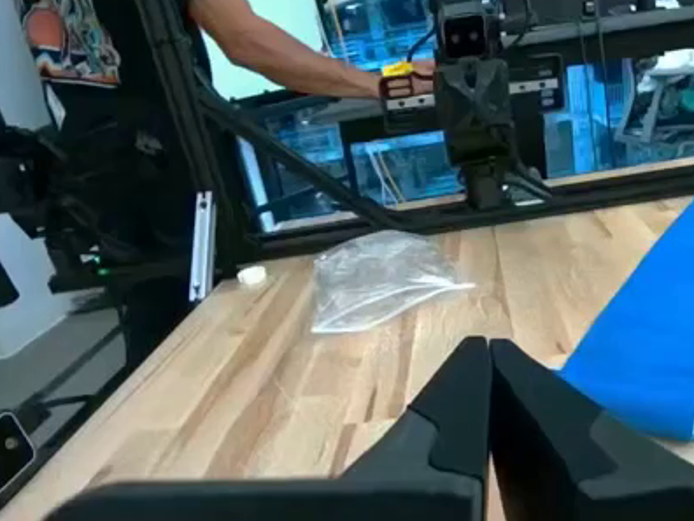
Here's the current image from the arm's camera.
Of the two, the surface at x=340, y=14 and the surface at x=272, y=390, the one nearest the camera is the surface at x=272, y=390.
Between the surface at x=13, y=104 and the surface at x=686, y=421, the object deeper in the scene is the surface at x=13, y=104.
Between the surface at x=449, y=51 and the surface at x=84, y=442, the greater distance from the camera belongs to the surface at x=449, y=51.
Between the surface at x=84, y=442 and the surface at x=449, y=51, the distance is 483mm.
